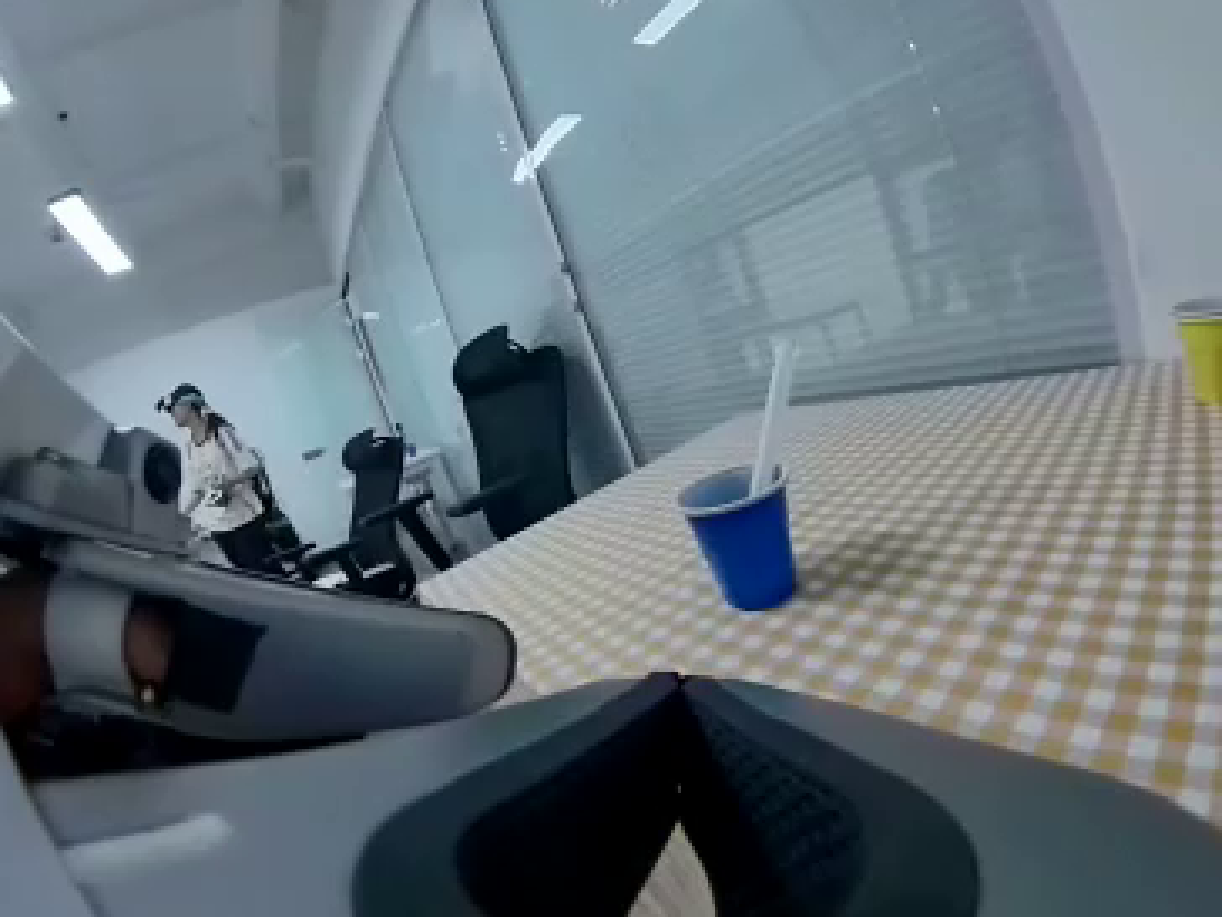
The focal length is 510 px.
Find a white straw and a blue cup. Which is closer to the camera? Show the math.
White straw: at (787, 354), depth ≈ 30.9 cm
Blue cup: at (740, 529), depth ≈ 27.9 cm
Comparison: 27.9 < 30.9
Answer: blue cup
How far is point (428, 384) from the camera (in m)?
2.658
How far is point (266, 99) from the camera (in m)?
2.529
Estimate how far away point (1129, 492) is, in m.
0.256
